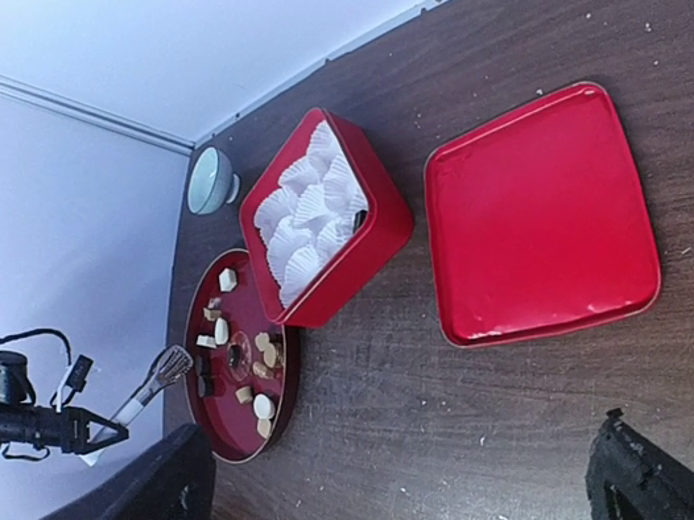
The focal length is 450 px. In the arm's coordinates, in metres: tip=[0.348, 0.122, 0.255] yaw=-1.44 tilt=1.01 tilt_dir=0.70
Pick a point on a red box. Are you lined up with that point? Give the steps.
Red box: at (384, 231)
Where the gripper would land if lowered straight down: (633, 389)
Offset right in the image ≈ -0.191 m
Offset up in the image ≈ 0.153 m
Image right, in the arm's axes = (cos(yaw), sin(yaw)) = (cos(-1.44), sin(-1.44)) = (0.130, -0.991)
Image up, in the arm's axes = (-sin(yaw), cos(yaw)) = (0.991, 0.130)
Move = offset right × image right + offset up × image up = -0.191 × (0.130, -0.991) + 0.153 × (0.991, 0.130) = (0.127, 0.209) m
Goal = tip + move = (0.348, 0.122) + (0.127, 0.209) = (0.475, 0.331) m
Length of the move = √(0.127² + 0.209²) = 0.245 m
Lined up (within 0.02 m)? 0.245 ≥ 0.02, so no
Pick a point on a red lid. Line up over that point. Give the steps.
Red lid: at (542, 247)
Where the gripper would land if lowered straight down: (633, 389)
Offset right in the image ≈ -0.057 m
Offset up in the image ≈ 0.115 m
Image right, in the arm's axes = (cos(yaw), sin(yaw)) = (cos(-1.44), sin(-1.44)) = (0.130, -0.991)
Image up, in the arm's axes = (-sin(yaw), cos(yaw)) = (0.991, 0.130)
Move = offset right × image right + offset up × image up = -0.057 × (0.130, -0.991) + 0.115 × (0.991, 0.130) = (0.107, 0.071) m
Goal = tip + move = (0.348, 0.122) + (0.107, 0.071) = (0.455, 0.193) m
Length of the move = √(0.107² + 0.071²) = 0.128 m
Already lined up (within 0.02 m)? 0.128 ≥ 0.02, so no
